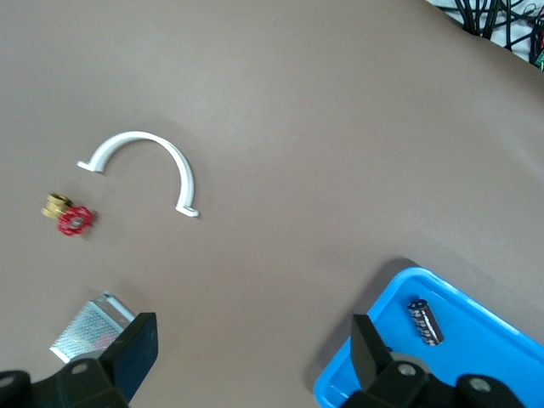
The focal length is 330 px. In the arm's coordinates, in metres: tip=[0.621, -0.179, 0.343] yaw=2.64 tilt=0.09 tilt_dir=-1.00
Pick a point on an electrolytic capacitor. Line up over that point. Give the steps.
Electrolytic capacitor: at (427, 327)
Where the gripper would land: (285, 237)
Error right in the picture: about 0.205 m
Error up in the picture: about -0.131 m
Picture right, in the arm's axes = (cos(yaw), sin(yaw)) = (cos(2.64), sin(2.64)) = (-0.877, 0.481)
Picture up, in the arm's axes = (-sin(yaw), cos(yaw)) = (-0.481, -0.877)
Move = error right * picture right + error up * picture up = 0.205 * (-0.877, 0.481) + (-0.131) * (-0.481, -0.877) = (-0.117, 0.213) m
New position = tip + move = (0.621, -0.179) + (-0.117, 0.213) = (0.504, 0.034) m
Distance to move = sqrt((-0.117)^2 + 0.213^2) = 0.243 m
Lined up before moving (within 0.02 m)? 0.243 >= 0.02, so no
